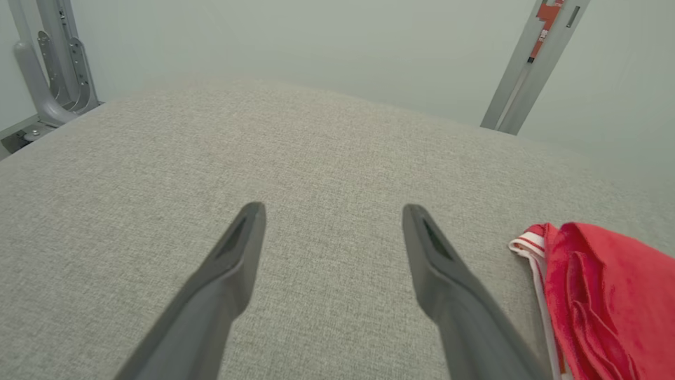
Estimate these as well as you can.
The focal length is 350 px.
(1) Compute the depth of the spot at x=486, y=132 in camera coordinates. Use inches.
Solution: 16.3in
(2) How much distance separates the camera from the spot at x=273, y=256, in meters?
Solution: 0.209m
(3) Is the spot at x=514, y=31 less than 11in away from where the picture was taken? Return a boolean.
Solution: false
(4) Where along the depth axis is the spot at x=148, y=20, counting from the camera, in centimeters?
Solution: 73.4cm
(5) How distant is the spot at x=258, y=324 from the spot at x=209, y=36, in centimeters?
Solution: 72.9cm
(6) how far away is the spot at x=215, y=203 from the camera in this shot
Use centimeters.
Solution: 23.7cm
